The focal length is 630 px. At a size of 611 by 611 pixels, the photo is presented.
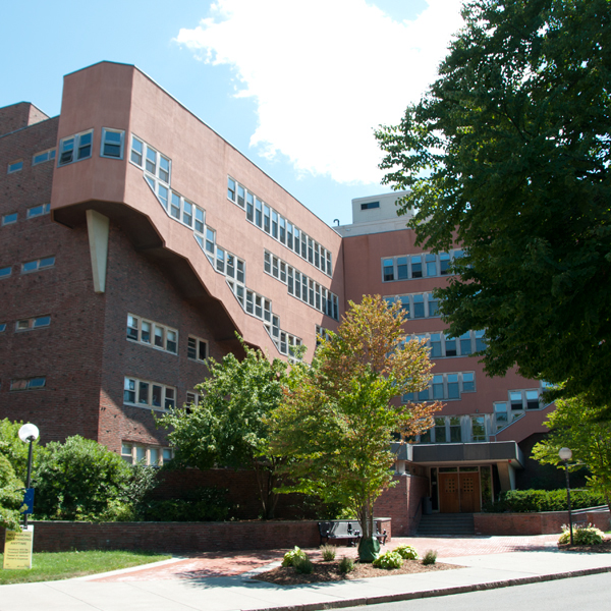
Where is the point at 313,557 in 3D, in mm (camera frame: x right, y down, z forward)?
(211, 6968, 17500)

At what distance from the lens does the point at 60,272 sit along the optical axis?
26422mm

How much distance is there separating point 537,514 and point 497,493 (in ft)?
30.0

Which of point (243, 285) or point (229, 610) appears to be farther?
point (243, 285)

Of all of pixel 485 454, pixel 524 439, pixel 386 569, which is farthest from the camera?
pixel 524 439

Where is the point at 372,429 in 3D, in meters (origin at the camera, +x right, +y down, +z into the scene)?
(1.67, 3.10, 15.88)

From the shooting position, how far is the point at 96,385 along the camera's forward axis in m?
24.0

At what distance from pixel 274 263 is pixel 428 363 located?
14.5 m

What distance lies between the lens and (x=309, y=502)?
2473cm

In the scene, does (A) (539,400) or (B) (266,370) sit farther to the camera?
(A) (539,400)

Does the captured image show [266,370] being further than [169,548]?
Yes

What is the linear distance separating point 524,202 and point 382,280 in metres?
33.7

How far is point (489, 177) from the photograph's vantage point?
10414 millimetres

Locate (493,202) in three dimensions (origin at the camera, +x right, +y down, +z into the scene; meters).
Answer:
(3.18, -1.75, 10.71)

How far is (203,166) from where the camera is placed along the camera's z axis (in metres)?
30.9

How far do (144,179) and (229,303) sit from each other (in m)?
7.07

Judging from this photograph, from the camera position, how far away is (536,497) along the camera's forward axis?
27.5 metres

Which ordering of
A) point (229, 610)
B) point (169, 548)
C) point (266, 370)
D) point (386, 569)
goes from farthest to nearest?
point (266, 370) > point (169, 548) > point (386, 569) > point (229, 610)

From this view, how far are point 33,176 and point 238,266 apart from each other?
34.3 ft

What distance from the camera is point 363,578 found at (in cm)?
1418

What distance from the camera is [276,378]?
23922 mm

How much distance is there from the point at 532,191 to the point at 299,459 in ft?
33.7

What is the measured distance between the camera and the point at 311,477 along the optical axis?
1722 centimetres
